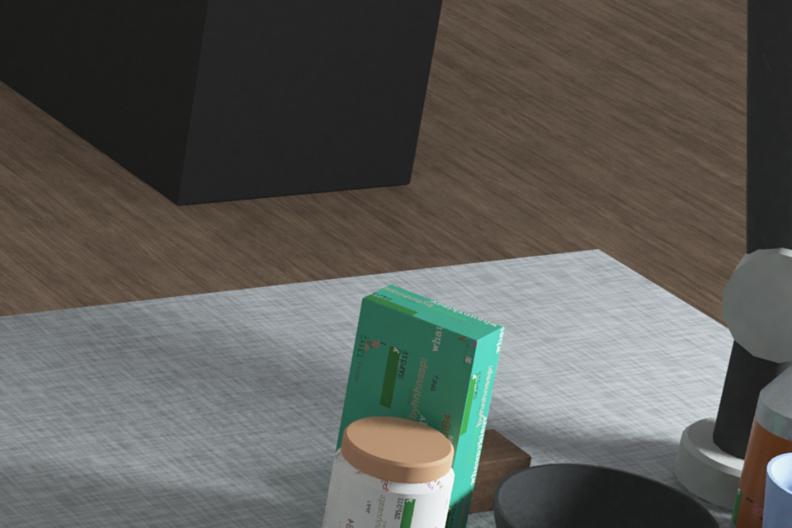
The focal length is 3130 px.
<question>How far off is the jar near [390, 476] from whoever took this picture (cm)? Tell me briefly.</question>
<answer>206cm or so.</answer>
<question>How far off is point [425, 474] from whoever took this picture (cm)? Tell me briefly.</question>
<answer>206cm or so.</answer>
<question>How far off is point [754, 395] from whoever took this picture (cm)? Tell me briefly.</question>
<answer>232cm or so.</answer>
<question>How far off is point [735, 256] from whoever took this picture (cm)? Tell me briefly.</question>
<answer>513cm or so.</answer>
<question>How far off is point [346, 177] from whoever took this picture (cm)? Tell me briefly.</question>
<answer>510cm or so.</answer>
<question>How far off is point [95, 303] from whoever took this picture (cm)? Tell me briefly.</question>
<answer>450cm or so.</answer>
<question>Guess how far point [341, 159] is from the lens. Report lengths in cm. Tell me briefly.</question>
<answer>It's 507cm away.</answer>
